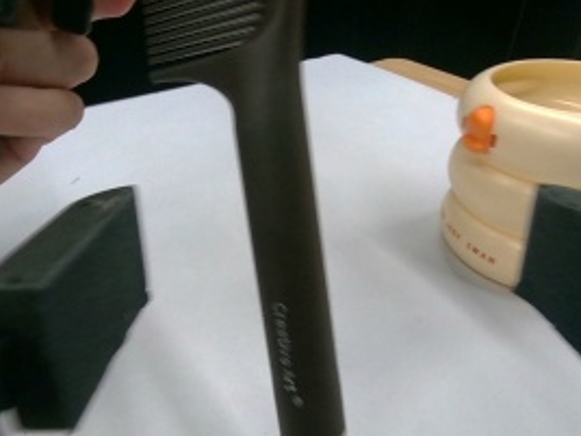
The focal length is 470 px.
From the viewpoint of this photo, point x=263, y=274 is 11.5 cm away.
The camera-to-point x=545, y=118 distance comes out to 19.9 cm.
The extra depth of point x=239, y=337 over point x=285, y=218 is 12.5 cm.
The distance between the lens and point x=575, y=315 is 8.7 cm.
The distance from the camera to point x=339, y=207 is 32.7 cm.
